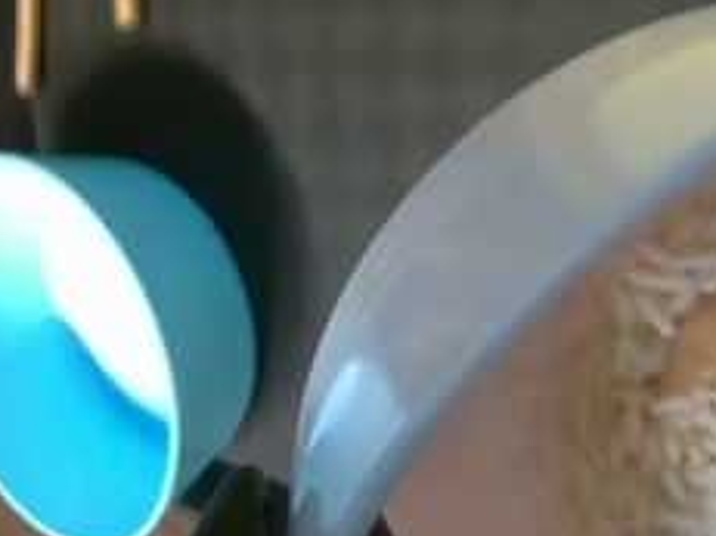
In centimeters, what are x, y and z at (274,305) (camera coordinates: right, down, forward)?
(-2.5, 1.0, 29.1)

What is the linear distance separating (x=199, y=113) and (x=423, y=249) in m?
0.201

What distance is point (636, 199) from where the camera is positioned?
6.9 cm

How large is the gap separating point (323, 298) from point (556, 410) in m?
0.155

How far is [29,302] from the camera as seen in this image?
34.1 cm

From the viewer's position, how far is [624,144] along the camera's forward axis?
3.05 inches

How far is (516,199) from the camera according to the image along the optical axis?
8.6 cm

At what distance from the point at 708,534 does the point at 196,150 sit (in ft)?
0.638

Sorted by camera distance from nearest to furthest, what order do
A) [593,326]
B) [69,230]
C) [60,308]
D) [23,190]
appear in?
1. [593,326]
2. [23,190]
3. [69,230]
4. [60,308]

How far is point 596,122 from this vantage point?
0.282ft

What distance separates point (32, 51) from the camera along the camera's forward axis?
320 millimetres

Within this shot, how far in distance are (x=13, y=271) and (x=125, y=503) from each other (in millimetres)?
88

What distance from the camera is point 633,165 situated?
73 millimetres

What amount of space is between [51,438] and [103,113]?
0.359ft

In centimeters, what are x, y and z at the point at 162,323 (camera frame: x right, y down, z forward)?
(-5.0, 1.4, 25.4)

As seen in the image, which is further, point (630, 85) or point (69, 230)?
point (69, 230)

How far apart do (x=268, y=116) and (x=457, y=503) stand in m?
0.169

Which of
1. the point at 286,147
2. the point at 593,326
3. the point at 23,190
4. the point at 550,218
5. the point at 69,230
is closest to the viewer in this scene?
the point at 550,218

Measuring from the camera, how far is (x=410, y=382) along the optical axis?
77 millimetres

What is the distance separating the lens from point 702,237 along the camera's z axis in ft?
0.389

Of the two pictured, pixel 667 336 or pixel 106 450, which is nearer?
pixel 667 336

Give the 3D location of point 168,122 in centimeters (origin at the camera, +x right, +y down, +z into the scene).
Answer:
(-5.7, -4.4, 29.5)

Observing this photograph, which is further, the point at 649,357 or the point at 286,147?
the point at 286,147
